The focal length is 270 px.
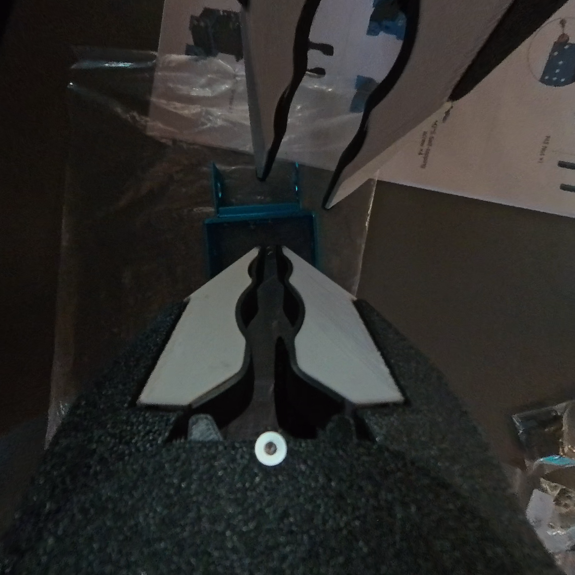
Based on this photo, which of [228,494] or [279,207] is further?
[279,207]

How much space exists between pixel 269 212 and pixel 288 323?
2.61 inches

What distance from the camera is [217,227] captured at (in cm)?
15.2

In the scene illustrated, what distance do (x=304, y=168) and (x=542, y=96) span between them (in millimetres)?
130

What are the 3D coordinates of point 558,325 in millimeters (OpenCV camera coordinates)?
(153, 21, 163)

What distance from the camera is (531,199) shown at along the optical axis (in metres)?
0.153

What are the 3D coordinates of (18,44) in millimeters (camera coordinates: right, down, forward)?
(-152, -137, 138)

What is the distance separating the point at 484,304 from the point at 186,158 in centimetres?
19.0

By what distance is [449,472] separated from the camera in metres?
0.055

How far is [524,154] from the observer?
15.0 cm

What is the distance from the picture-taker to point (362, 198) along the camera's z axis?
0.153 metres

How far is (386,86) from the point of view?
95 mm

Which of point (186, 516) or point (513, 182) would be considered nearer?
point (186, 516)

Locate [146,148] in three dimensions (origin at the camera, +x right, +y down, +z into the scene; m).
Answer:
(-0.081, -0.080, 0.147)

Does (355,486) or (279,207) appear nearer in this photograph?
(355,486)

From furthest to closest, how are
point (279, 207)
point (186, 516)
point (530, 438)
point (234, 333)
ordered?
point (530, 438), point (279, 207), point (234, 333), point (186, 516)

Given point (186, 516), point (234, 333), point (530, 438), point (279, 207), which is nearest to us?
point (186, 516)

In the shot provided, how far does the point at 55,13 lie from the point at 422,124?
0.204 meters

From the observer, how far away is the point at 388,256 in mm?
157

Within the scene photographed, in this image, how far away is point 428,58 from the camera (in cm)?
8.3

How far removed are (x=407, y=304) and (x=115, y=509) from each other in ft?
0.506

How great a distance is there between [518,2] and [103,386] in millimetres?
145

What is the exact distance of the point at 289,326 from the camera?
0.533ft
